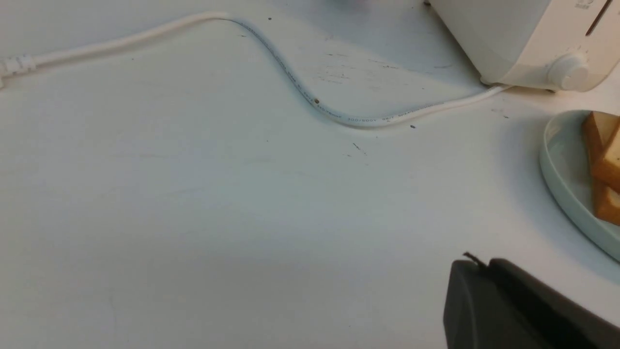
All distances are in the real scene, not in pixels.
> What's the distance between point (404, 255) and point (160, 111)?
0.177 meters
> Along the viewing direction, how far away is point (160, 111)?
0.281 meters
> Compute the depth of point (404, 255) in camera coordinates.
0.259 meters
> How much farther from the viewer is point (364, 44) than point (7, 223)?
0.221 meters
> Please compute the straight-line distance between point (123, 105) and point (7, 223).
0.101 meters
> What's the straight distance from point (364, 44) over to point (483, 220)?
0.212 meters
> How much distance separates the camera from point (483, 220)?
0.300 meters
